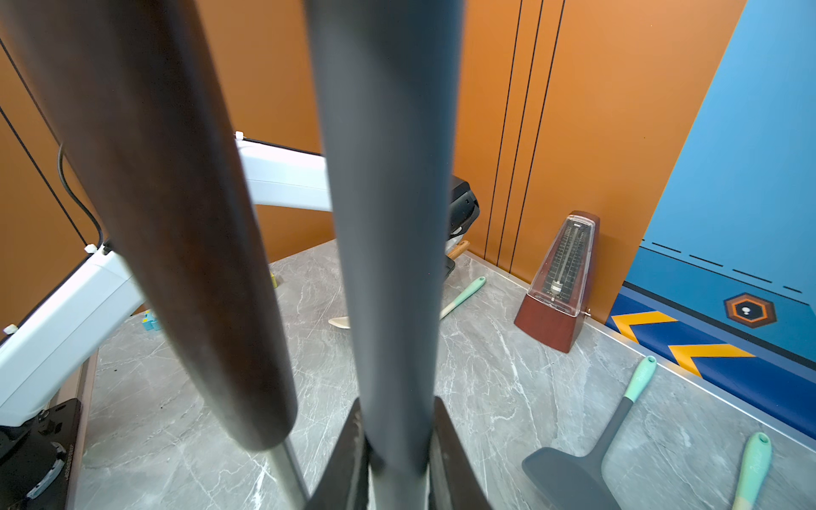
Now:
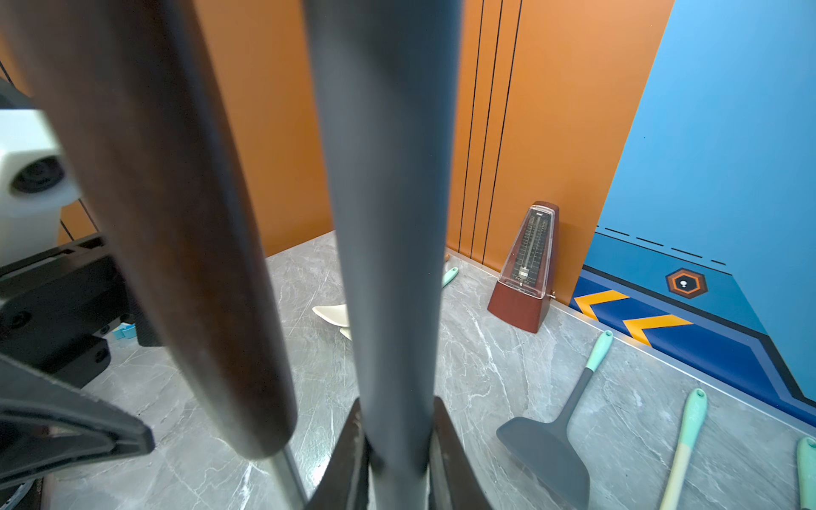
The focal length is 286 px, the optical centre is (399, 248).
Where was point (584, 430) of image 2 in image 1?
[621, 468]
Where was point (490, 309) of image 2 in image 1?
[517, 323]
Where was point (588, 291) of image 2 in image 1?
[629, 310]
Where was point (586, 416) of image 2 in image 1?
[624, 453]
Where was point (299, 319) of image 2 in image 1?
[318, 321]
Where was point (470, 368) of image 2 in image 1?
[493, 387]
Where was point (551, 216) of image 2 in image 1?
[590, 227]
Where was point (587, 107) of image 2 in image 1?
[637, 108]
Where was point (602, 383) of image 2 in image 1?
[643, 416]
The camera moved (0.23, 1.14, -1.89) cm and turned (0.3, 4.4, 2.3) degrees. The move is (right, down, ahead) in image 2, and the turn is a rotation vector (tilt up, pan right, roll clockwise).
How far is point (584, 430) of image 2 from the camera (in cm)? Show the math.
In image 1: (621, 468)
Lens distortion: small, but non-square pixels can throw off triangulation
Estimated depth ≈ 37.1 cm
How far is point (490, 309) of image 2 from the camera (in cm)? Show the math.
In image 1: (517, 323)
Lens distortion: small
Without the rotation = (517, 323) rotated by (-0.3, -4.4, -2.3) degrees = (495, 318)
Disparity in y = 318 - 309 = 9 px, too small to triangulate
Estimated depth ≈ 54.8 cm
